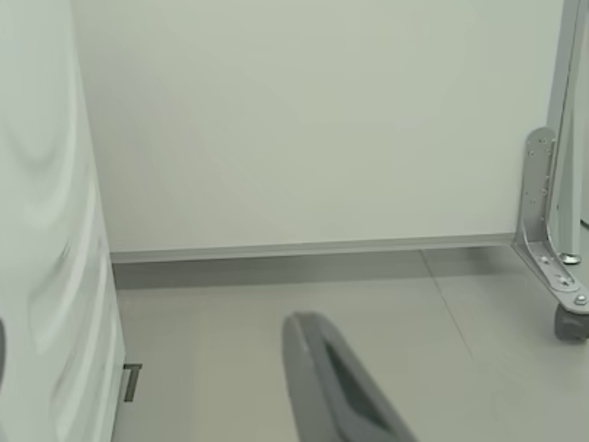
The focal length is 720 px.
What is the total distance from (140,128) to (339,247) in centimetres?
36.1

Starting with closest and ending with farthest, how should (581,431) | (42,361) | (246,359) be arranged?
(42,361) < (581,431) < (246,359)

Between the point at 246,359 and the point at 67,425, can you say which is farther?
the point at 246,359

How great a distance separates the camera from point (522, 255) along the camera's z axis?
1.19m

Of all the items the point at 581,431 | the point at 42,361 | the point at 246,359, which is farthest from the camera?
the point at 246,359

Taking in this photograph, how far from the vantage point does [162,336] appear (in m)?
1.07

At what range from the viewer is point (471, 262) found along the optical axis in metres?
1.28

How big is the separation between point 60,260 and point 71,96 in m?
0.21

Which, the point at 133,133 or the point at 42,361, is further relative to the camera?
the point at 133,133

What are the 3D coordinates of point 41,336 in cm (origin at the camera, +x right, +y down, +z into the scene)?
(-20.1, 9.0, 54.5)

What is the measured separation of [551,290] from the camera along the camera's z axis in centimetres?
109.3

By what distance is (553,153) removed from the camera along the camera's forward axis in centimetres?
114.6

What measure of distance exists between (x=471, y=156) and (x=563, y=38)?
0.599 feet

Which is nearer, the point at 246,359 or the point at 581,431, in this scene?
the point at 581,431

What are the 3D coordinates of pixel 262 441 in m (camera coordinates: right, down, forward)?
(-0.036, 0.265, 0.860)

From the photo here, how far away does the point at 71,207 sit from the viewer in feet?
2.36

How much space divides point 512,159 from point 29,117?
76.6 centimetres

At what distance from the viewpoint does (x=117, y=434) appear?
0.86 meters

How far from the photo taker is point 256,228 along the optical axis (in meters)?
1.14

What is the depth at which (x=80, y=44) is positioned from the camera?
3.273 feet

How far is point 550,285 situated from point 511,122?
23.5 cm

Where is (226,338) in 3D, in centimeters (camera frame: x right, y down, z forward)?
(-10.0, 17.2, 106.9)

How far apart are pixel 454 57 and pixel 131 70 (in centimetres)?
43.8
